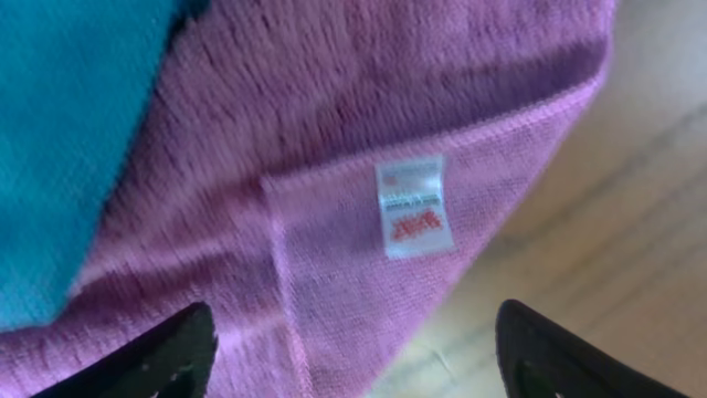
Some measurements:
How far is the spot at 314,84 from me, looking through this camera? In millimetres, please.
102
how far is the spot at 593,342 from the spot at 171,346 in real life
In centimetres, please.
16.6
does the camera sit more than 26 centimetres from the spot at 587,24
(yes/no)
no
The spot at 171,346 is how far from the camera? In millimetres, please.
76
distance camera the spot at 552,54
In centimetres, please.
11.6
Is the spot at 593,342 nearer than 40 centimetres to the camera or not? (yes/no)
yes
